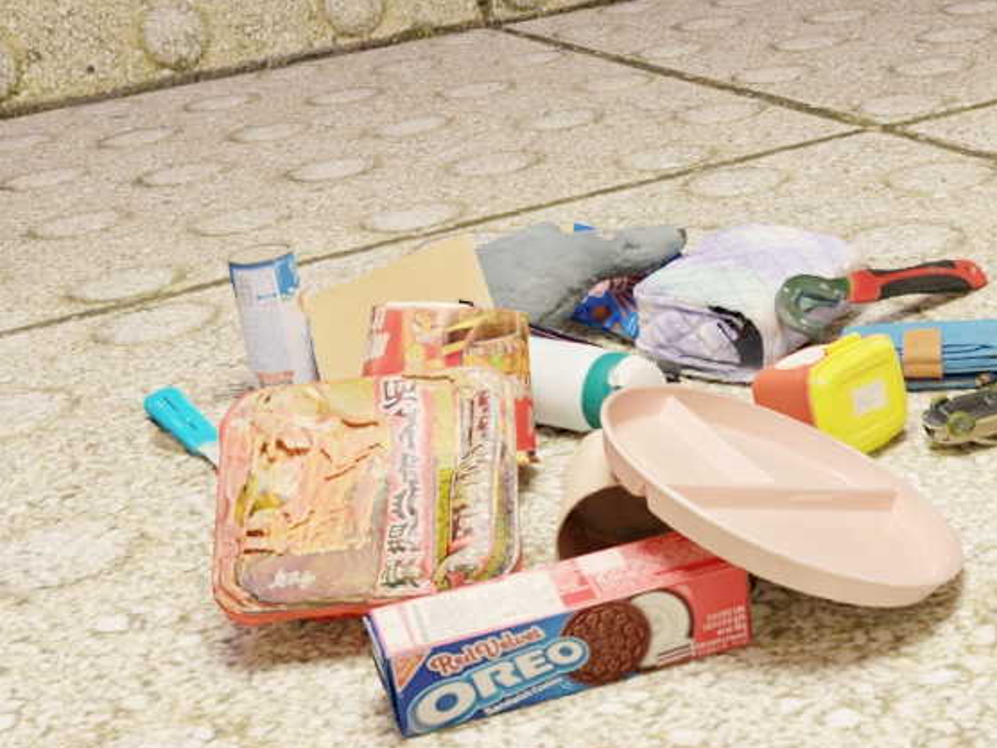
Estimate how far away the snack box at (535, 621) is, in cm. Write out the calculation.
Edge pixels: (381, 675), (750, 582)
True span ≈ 21.1 cm
Span in pixels = sqrt((750 - 381)^2 + (675 - 582)^2) = 381 px
Focal length ≈ 1650 px
Depth = focal length * true span / span in pixels = 1650 * 21.1 / 381 = 91.4 cm
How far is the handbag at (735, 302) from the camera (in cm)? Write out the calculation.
Edge pixels: (650, 359), (835, 237)
True span ≈ 18.4 cm
Span in pixels = sqrt((835 - 650)^2 + (359 - 237)^2) = 222 px
Depth = focal length * true span / span in pixels = 1650 * 18.4 / 222 = 136.8 cm
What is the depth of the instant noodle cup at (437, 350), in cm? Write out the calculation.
Edge pixels: (362, 373), (530, 373)
True span ≈ 11.7 cm
Span in pixels = 530 - 362 = 168 px
Depth = focal length * true span / span in pixels = 1650 * 11.7 / 168 = 114.9 cm
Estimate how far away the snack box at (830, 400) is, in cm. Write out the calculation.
Edge pixels: (752, 392), (906, 392)
True span ≈ 10.8 cm
Span in pixels = 906 - 752 = 154 px
Depth = focal length * true span / span in pixels = 1650 * 10.8 / 154 = 115.7 cm
